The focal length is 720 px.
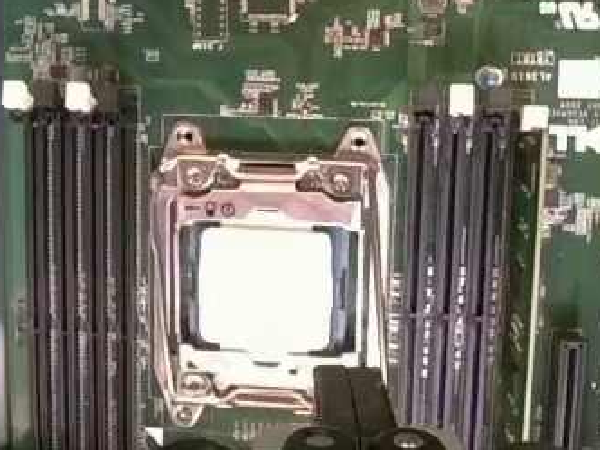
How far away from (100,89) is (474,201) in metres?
0.119

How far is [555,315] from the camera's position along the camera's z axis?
0.746 feet

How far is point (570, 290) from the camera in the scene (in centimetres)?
22.5

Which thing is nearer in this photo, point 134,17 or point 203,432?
point 134,17

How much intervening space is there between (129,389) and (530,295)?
0.436 feet

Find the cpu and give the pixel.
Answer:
[268, 291]

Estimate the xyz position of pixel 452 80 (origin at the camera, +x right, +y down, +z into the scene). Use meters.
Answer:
(0.047, -0.044, 0.216)

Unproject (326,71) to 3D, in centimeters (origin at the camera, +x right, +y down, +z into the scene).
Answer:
(0.8, -4.8, 22.0)

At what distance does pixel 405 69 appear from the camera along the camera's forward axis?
217 mm

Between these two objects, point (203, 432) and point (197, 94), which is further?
point (203, 432)

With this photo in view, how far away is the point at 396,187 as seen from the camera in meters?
0.224

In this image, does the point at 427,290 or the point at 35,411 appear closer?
the point at 427,290

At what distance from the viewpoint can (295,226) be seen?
0.729 feet

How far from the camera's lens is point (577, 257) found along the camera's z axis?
0.732 ft

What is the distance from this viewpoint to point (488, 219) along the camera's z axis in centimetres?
22.0

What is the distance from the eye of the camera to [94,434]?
9.77 inches

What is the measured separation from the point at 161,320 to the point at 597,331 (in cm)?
13.9

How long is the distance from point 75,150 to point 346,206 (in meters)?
0.089
